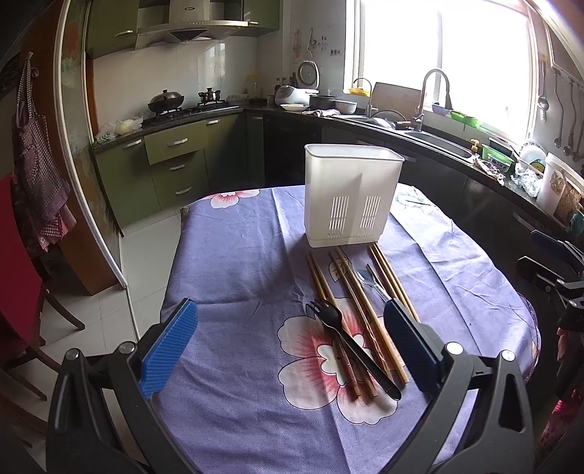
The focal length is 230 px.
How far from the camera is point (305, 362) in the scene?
0.728ft

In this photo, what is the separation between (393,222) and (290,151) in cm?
117.7

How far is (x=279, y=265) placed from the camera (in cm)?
34.1

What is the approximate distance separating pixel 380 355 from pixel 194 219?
1.360 ft

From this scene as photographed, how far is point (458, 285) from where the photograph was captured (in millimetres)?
297

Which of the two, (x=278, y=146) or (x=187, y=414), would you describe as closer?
(x=187, y=414)

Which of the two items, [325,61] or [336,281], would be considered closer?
[336,281]

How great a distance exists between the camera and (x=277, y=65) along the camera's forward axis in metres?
1.72

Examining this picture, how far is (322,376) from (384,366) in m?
0.07

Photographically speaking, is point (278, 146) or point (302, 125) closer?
point (302, 125)

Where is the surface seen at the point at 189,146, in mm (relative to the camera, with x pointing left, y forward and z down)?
(741, 1443, -684)

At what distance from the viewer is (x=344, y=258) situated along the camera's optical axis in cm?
34.7

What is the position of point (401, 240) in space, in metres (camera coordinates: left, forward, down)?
(-0.210, 0.389, 0.004)

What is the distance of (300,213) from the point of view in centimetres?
45.8

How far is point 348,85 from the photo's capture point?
1459 millimetres

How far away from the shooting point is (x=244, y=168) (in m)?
1.96

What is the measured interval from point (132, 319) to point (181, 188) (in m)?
1.12

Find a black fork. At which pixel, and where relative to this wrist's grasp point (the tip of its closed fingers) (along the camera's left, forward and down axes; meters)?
[350,346], offset (-0.069, 0.096, 0.087)
